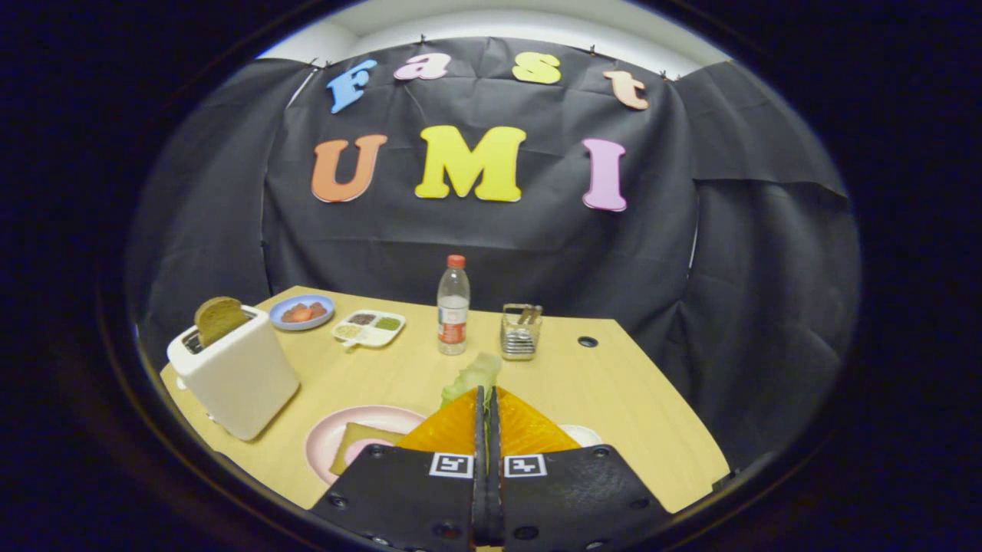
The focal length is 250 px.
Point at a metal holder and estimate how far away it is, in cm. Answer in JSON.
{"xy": [522, 335], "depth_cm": 50.9}
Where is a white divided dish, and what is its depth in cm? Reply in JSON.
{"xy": [370, 329], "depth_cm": 54.5}
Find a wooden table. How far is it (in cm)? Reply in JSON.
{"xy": [614, 399], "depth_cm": 38.0}
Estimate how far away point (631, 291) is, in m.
0.862
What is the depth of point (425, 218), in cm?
80.1
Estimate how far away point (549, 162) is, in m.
0.748
